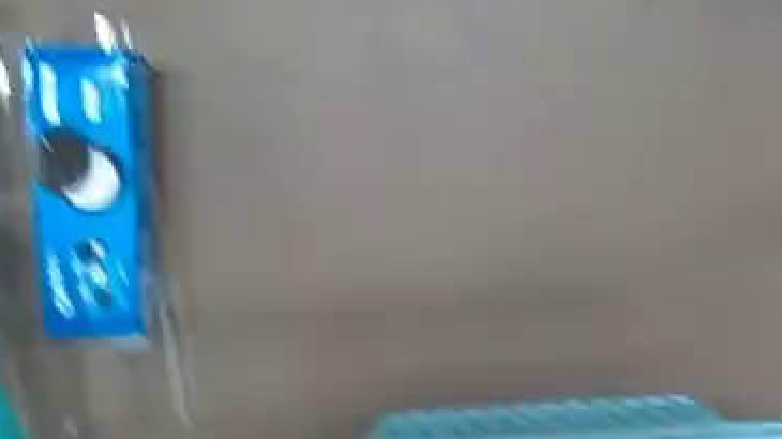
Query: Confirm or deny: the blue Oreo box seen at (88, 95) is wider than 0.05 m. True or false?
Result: True
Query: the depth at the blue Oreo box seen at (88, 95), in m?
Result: 0.49
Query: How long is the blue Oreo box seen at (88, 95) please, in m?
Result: 0.18
